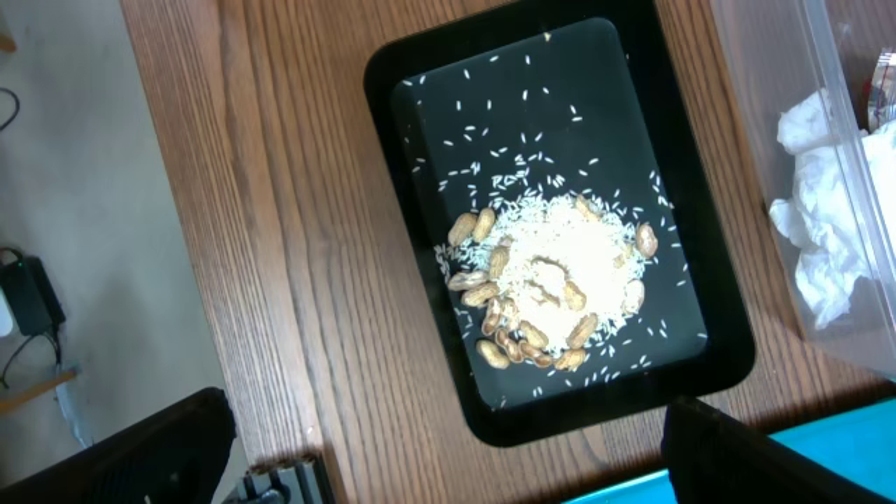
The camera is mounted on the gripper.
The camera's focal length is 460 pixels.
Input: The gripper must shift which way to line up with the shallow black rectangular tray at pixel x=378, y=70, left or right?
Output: left
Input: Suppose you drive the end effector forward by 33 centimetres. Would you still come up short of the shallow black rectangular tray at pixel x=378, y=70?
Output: no
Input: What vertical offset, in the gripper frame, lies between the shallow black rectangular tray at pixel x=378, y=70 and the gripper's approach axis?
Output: up 4.8 centimetres
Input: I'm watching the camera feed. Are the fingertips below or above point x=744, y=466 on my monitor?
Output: above
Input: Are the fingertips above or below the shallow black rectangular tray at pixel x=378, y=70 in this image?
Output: below
